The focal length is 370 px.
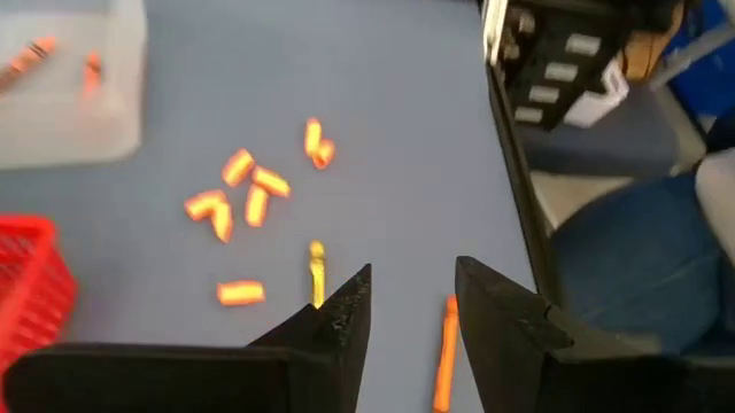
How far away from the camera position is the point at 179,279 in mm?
223

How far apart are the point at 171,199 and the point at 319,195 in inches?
3.91

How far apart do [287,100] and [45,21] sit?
0.695 feet

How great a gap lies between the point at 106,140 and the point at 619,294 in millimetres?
518

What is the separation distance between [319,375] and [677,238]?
0.575m

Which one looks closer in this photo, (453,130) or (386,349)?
(386,349)

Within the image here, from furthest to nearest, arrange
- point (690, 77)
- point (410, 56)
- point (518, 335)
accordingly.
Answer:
point (690, 77) > point (410, 56) > point (518, 335)

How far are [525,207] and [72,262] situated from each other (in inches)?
12.27

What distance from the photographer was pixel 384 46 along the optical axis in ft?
1.211

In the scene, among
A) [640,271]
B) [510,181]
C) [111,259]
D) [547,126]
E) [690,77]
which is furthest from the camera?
[690,77]

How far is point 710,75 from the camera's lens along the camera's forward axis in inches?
60.76

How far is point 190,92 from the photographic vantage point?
29.7cm

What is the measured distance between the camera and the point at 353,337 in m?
0.073

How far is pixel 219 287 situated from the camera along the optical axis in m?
0.224

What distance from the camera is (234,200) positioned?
0.841ft

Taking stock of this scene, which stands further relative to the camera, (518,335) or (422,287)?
(422,287)

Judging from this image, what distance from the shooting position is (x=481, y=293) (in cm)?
8.2

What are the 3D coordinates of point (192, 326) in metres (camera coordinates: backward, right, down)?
(-0.211, -0.102, 0.066)

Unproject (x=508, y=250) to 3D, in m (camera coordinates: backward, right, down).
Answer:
(-0.275, 0.102, 0.030)

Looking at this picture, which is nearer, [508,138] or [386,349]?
[386,349]

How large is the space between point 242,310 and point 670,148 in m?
1.043

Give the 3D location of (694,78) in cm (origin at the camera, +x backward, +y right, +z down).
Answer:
(-160.2, 140.6, -57.3)

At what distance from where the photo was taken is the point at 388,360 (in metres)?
0.221
